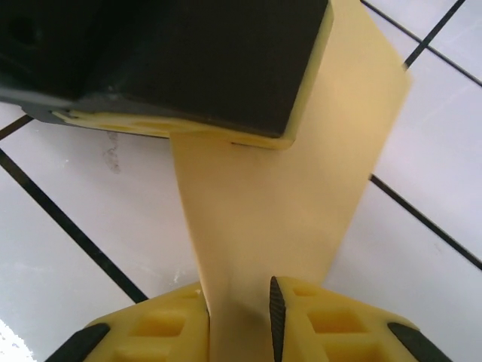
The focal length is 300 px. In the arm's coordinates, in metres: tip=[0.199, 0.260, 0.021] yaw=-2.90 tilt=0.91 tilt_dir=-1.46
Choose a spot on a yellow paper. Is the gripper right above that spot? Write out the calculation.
Yellow paper: pixel (268, 213)
Going straight down, the gripper lands at: (242, 296)
Offset right in the picture ≈ 0.011 m
Offset up in the picture ≈ 0.030 m
Picture right, in the arm's axes = (cos(yaw), sin(yaw)) = (cos(-2.90), sin(-2.90)) = (-0.971, -0.239)
Picture up, in the arm's axes = (-sin(yaw), cos(yaw)) = (0.239, -0.971)
Move = offset right * picture right + offset up * picture up = 0.011 * (-0.971, -0.239) + 0.030 * (0.239, -0.971) = (-0.004, -0.032) m
Goal = tip + move = (0.199, 0.260) + (-0.004, -0.032) = (0.195, 0.228) m
Length of the move = sqrt((-0.004)^2 + (-0.032)^2) = 0.032 m
Lined up (within 0.02 m)? 0.032 >= 0.02, so no
